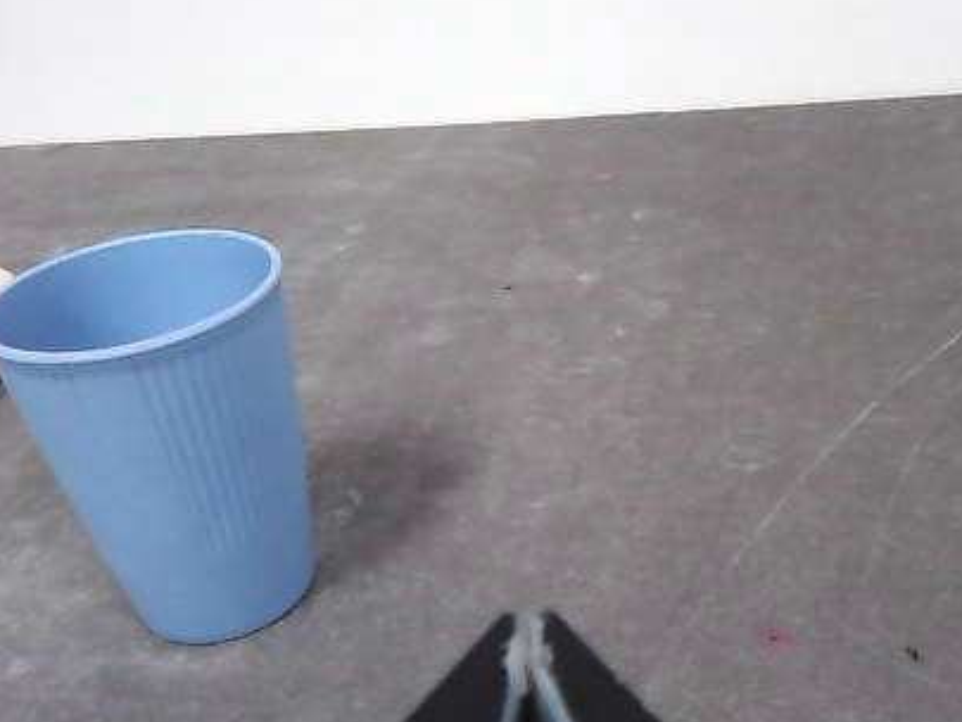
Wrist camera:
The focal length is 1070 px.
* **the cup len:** 4.7 inches
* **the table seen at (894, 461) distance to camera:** 14.3 inches
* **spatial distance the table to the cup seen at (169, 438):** 9.2 inches
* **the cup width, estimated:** 2.6 inches
